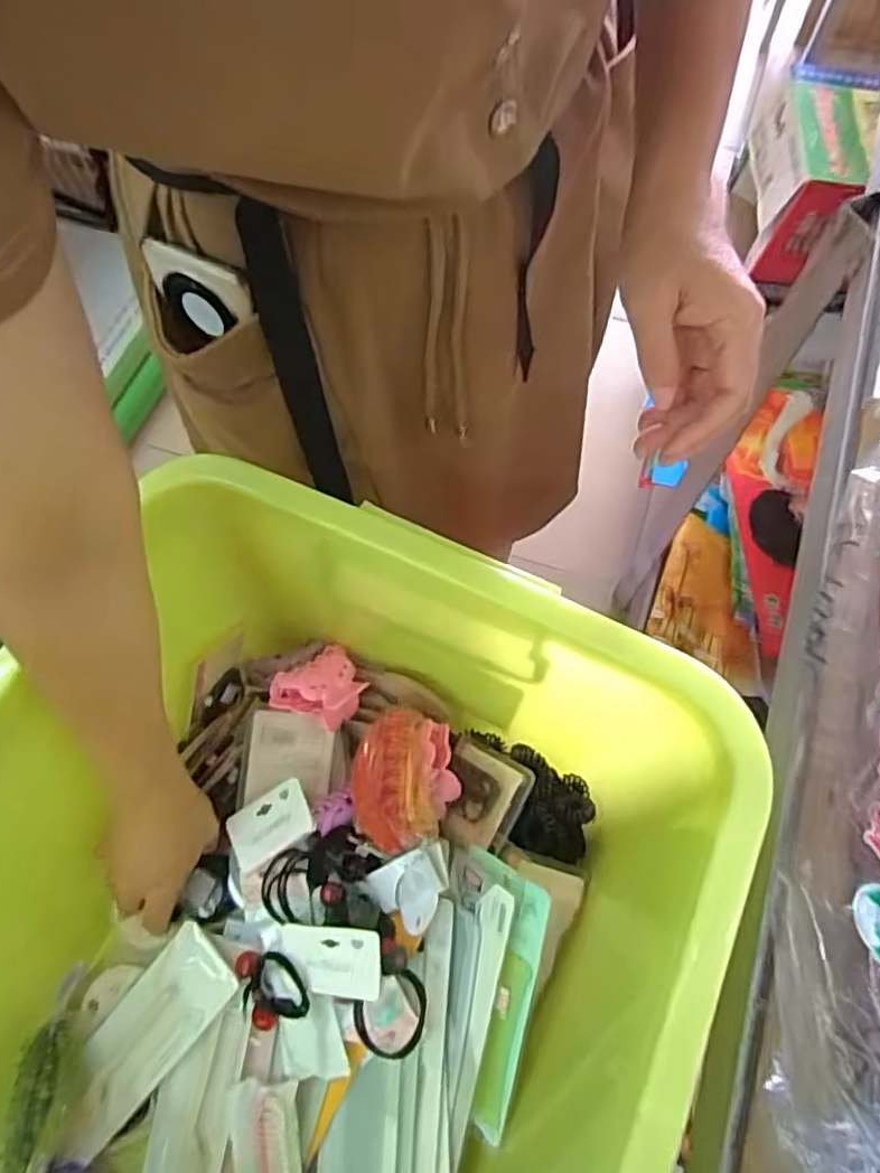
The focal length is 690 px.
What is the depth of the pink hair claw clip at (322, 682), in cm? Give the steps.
Edges: (273, 675), (358, 707)
Actual span ≈ 7.1 cm
Span in pixels = √((358 - 273)² + (707 - 675)²) = 91 px
Distance = focal length × actual span / span in pixels = 690 × 7.1 / 91 = 53.8 cm
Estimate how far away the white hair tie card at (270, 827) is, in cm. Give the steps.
Edges: (230, 855), (308, 803)
Actual span ≈ 6.8 cm
Span in pixels = √((308 - 230)² + (855 - 803)²) = 94 px
Distance = focal length × actual span / span in pixels = 690 × 6.8 / 94 = 49.9 cm
